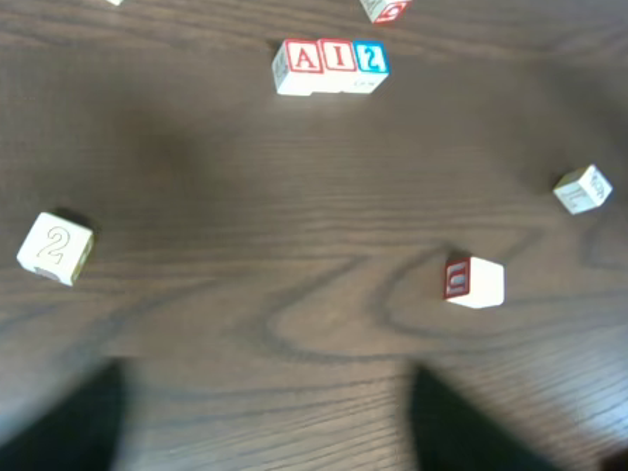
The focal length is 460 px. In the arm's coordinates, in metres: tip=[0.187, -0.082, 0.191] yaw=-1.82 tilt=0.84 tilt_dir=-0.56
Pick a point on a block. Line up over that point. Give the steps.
Block: pixel (58, 243)
Spot straight below the gripper: (152, 376)
Error right in the picture ≈ -0.061 m
Error up in the picture ≈ 0.069 m
Picture right, in the arm's axes = (cos(yaw), sin(yaw)) = (cos(-1.82), sin(-1.82)) = (-0.247, -0.969)
Picture up, in the arm's axes = (-sin(yaw), cos(yaw)) = (0.969, -0.247)
Move = error right * picture right + error up * picture up = -0.061 * (-0.247, -0.969) + 0.069 * (0.969, -0.247) = (0.082, 0.042) m
New position = tip + move = (0.187, -0.082) + (0.082, 0.042) = (0.269, -0.040) m
Distance to move = sqrt(0.082^2 + 0.042^2) = 0.092 m
Lined up before the move (within 0.02 m)? 0.092 >= 0.02, so no
